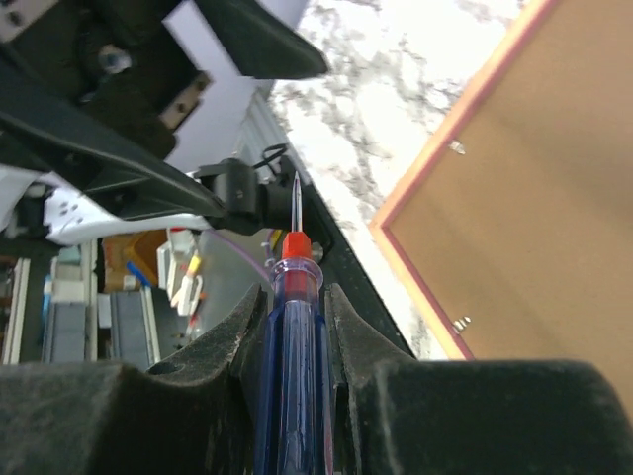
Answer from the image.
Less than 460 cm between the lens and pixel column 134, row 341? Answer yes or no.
Yes
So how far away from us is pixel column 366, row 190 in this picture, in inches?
18.1 in
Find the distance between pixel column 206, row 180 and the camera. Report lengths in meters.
0.482 m
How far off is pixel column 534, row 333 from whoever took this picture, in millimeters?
281 mm
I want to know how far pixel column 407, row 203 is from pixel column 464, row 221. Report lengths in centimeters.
6.9 cm
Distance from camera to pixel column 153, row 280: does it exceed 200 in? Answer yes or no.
No
